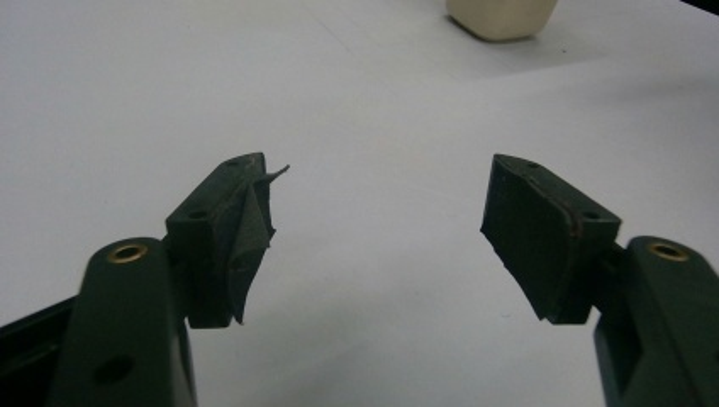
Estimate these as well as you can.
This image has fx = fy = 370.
(1) I want to know how far the point at <238, 128> is from the camera. Measure in millimeters.
Solution: about 211 mm
(2) I want to know how far the point at <228, 219> is from the camera. Measure in millimeters.
Solution: about 80 mm
(3) I want to know how far the point at <355, 307> is from the camera. Measure in millimeters.
Solution: about 145 mm
(4) I want to know how far the point at <124, 85> is from the camera. Measure in millimeters.
Solution: about 227 mm
(5) I want to know how far the point at <105, 43> is from the camera. Measure in millimeters.
Solution: about 259 mm
(6) I want to know how far the point at <368, 253> is from the camera. Measure in millimeters.
Solution: about 163 mm
(7) How far off is the point at <699, 111> from whoever took this picture? Measure in millimeters.
Solution: about 292 mm
(8) Say how far the point at <699, 111> is from the point at <105, 43>. Measure in millimeters.
Solution: about 455 mm
